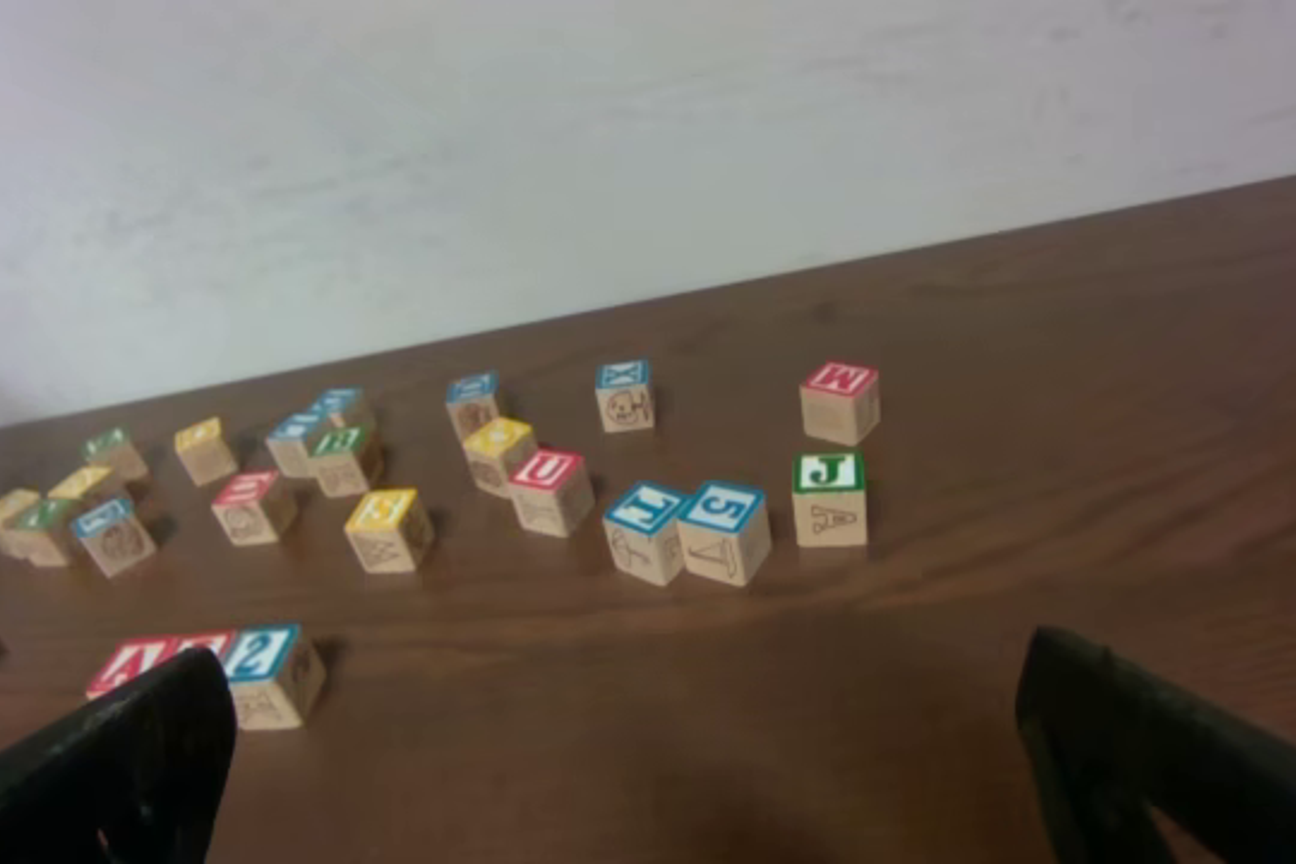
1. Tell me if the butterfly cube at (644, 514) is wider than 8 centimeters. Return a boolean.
False
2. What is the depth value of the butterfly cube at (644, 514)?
34.3 centimeters.
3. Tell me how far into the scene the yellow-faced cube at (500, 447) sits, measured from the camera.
41.7 centimeters.
